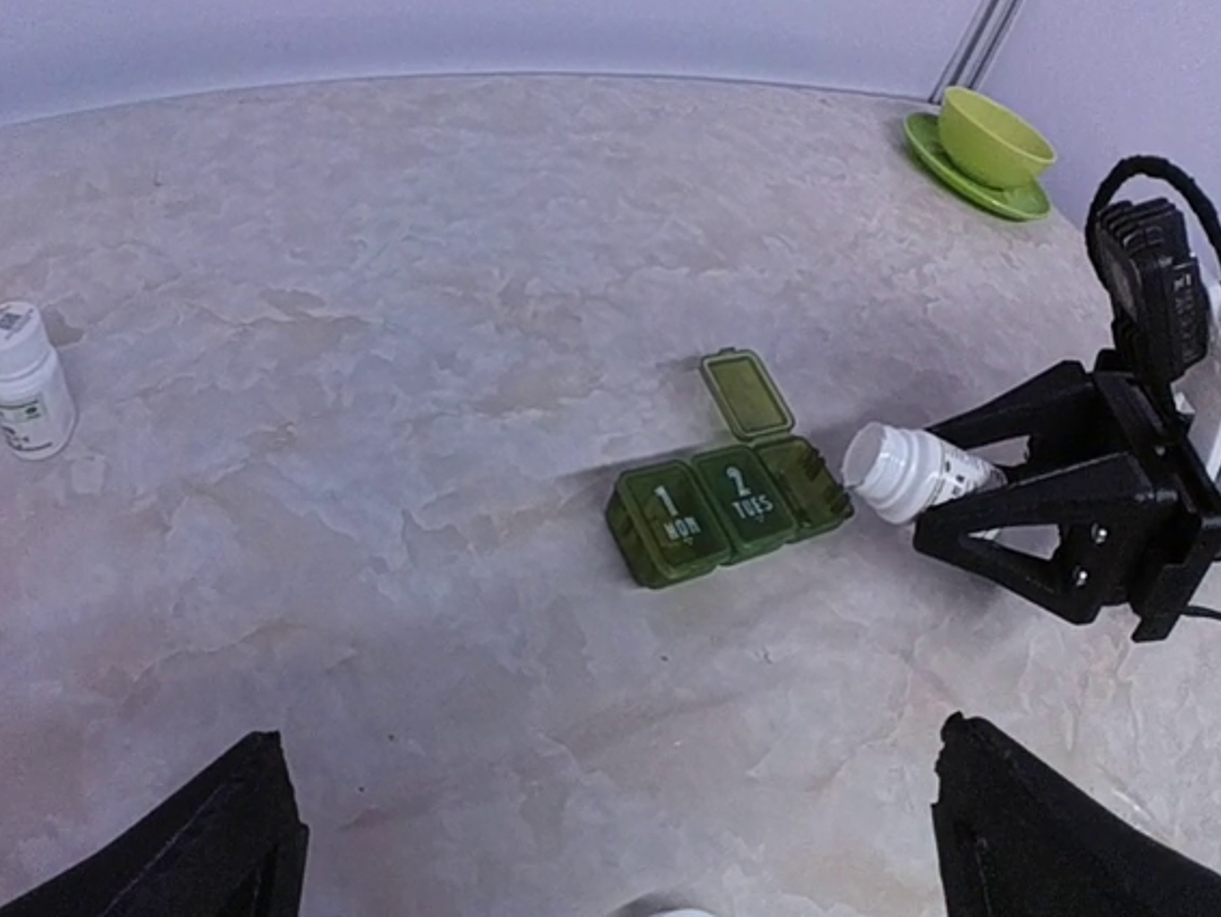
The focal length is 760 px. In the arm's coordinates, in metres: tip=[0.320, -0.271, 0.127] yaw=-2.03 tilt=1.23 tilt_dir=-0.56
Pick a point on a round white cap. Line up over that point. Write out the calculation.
Round white cap: at (11, 339)
Going straight down, the gripper lands at: (498, 882)
Error right in the picture ≈ -0.177 m
Error up in the picture ≈ 0.118 m
Picture right, in the arm's axes = (cos(yaw), sin(yaw)) = (cos(-2.03), sin(-2.03)) = (-0.443, -0.896)
Picture up, in the arm's axes = (-sin(yaw), cos(yaw)) = (0.896, -0.443)
Move = error right × picture right + error up × picture up = -0.177 × (-0.443, -0.896) + 0.118 × (0.896, -0.443) = (0.184, 0.106) m
New position = tip + move = (0.320, -0.271) + (0.184, 0.106) = (0.504, -0.165) m
Length of the move = √(0.184² + 0.106²) = 0.212 m
Lined up already (within 0.02 m)? 0.212 ≥ 0.02, so no
